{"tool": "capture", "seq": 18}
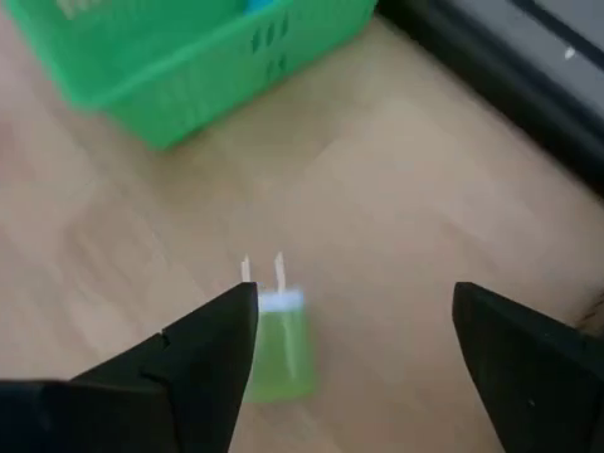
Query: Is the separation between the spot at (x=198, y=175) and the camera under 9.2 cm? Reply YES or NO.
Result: NO
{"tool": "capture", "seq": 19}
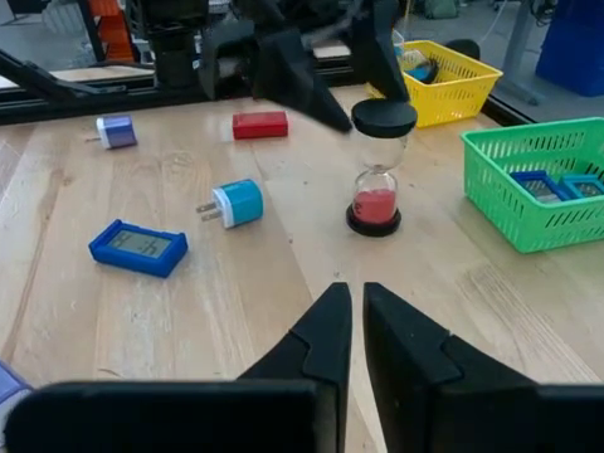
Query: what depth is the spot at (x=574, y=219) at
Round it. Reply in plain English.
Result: It's 29 cm away.
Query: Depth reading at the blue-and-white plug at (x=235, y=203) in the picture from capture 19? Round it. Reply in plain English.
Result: Looks like 33 cm.
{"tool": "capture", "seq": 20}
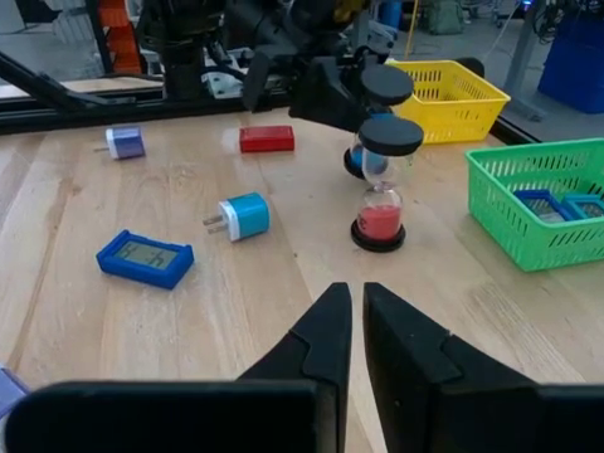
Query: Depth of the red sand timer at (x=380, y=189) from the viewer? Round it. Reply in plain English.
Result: Somewhere near 31 cm.
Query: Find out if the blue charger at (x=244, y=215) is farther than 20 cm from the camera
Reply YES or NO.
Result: YES
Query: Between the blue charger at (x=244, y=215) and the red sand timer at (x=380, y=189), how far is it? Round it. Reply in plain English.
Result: Close to 11 cm.
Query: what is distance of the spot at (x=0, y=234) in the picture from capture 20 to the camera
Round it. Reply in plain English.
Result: I'd estimate 35 cm.
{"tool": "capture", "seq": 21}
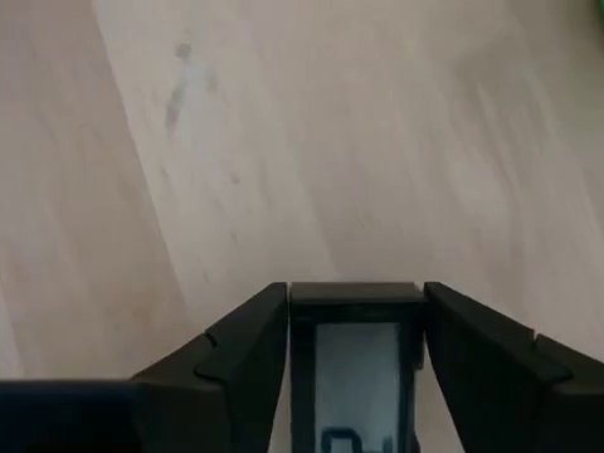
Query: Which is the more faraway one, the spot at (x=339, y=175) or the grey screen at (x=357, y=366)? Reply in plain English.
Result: Probably the spot at (x=339, y=175).
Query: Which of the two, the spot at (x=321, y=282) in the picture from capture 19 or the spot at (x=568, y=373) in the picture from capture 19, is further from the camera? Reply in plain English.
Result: The spot at (x=321, y=282) in the picture from capture 19, I'd say.
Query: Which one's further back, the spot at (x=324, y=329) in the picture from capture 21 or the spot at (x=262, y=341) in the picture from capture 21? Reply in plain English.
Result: That would be the spot at (x=324, y=329) in the picture from capture 21.
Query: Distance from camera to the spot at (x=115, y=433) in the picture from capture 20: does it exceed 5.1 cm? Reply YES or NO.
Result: NO
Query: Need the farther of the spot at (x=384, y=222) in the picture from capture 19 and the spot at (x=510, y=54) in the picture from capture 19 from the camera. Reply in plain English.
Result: My answer is the spot at (x=510, y=54) in the picture from capture 19.
